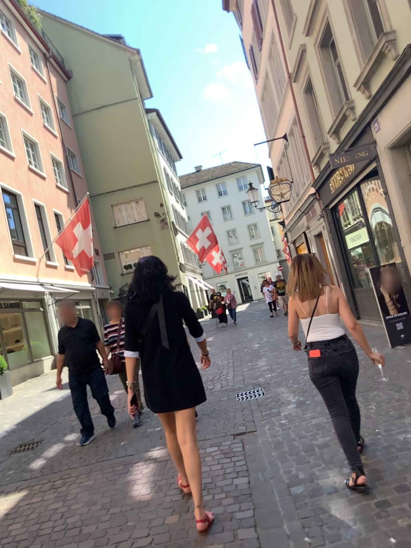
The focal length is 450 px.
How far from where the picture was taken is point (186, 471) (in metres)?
2.83

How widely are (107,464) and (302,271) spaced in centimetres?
269

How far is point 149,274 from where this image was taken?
2.93 meters

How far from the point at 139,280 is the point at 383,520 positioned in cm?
193

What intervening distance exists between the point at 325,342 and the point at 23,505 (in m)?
2.71

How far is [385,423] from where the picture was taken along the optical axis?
148 inches

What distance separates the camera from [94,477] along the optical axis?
3.99 meters

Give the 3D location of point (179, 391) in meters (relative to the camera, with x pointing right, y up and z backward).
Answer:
(-0.17, -0.75, -2.84)

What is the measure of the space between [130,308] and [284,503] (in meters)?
1.57

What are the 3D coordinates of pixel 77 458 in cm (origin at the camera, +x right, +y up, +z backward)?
(-133, -191, -467)

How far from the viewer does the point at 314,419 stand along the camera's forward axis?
14.1 feet

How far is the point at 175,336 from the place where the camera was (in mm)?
2900

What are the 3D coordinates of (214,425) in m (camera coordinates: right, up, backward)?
(0.08, -1.60, -4.75)

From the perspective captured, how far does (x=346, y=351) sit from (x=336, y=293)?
389 millimetres

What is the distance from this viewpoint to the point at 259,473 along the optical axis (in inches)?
133

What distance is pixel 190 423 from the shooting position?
2.89m

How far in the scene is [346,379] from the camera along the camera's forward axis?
2982 mm
